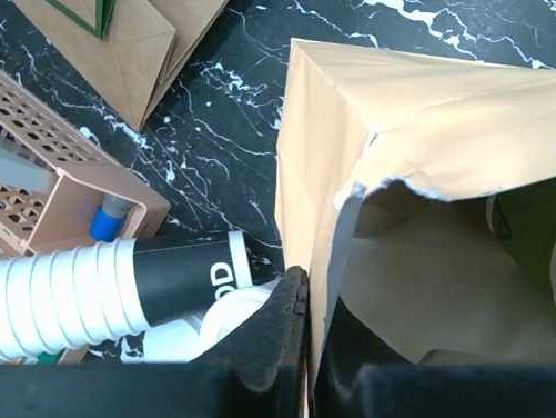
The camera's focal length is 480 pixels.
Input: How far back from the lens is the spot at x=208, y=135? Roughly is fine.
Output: about 0.48 m
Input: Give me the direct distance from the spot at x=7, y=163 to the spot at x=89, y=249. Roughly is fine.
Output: about 0.09 m
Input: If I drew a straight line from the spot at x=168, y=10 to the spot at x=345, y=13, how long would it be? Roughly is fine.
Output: about 0.16 m
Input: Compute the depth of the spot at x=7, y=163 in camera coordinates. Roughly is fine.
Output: about 0.39 m
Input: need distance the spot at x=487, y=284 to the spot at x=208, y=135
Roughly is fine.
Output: about 0.32 m
